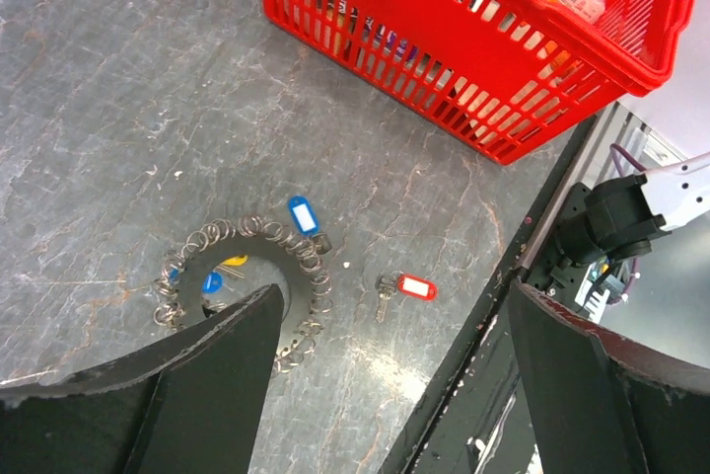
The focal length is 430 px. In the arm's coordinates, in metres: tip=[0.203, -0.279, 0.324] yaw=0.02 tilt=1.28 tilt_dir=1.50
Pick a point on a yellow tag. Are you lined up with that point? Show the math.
Yellow tag: at (235, 261)
Spot straight below the gripper: (307, 369)
Gap right in the image ≈ -0.082 m
Gap up in the image ≈ 0.105 m
Image right, in the arm's axes = (cos(yaw), sin(yaw)) = (cos(0.02), sin(0.02)) = (1.000, 0.020)
Image up, in the arm's axes = (-sin(yaw), cos(yaw)) = (-0.020, 1.000)
Move = gap right × image right + gap up × image up = -0.082 × (1.000, 0.020) + 0.105 × (-0.020, 1.000) = (-0.084, 0.103) m
Target = tip + move = (0.203, -0.279) + (-0.084, 0.103) = (0.119, -0.176) m
Length of the move = √((-0.084)² + 0.103²) = 0.133 m
Lined up (within 0.02 m)? 0.133 ≥ 0.02, so no
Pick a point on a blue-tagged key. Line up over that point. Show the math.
Blue-tagged key: at (305, 217)
Spot straight below the gripper: (307, 369)
Gap right in the image ≈ -0.015 m
Gap up in the image ≈ 0.161 m
Image right, in the arm's axes = (cos(yaw), sin(yaw)) = (cos(0.02), sin(0.02)) = (1.000, 0.020)
Image up, in the arm's axes = (-sin(yaw), cos(yaw)) = (-0.020, 1.000)
Move = gap right × image right + gap up × image up = -0.015 × (1.000, 0.020) + 0.161 × (-0.020, 1.000) = (-0.018, 0.161) m
Target = tip + move = (0.203, -0.279) + (-0.018, 0.161) = (0.185, -0.118) m
Length of the move = √((-0.018)² + 0.161²) = 0.162 m
Lined up already (within 0.02 m)? 0.162 ≥ 0.02, so no
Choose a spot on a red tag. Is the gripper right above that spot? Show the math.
Red tag: at (415, 286)
Spot straight below the gripper: (307, 369)
Gap right in the image ≈ 0.116 m
Gap up in the image ≈ 0.094 m
Image right, in the arm's axes = (cos(yaw), sin(yaw)) = (cos(0.02), sin(0.02)) = (1.000, 0.020)
Image up, in the arm's axes = (-sin(yaw), cos(yaw)) = (-0.020, 1.000)
Move = gap right × image right + gap up × image up = 0.116 × (1.000, 0.020) + 0.094 × (-0.020, 1.000) = (0.114, 0.096) m
Target = tip + move = (0.203, -0.279) + (0.114, 0.096) = (0.317, -0.183) m
Length of the move = √(0.114² + 0.096²) = 0.149 m
Lined up (within 0.02 m)? 0.149 ≥ 0.02, so no
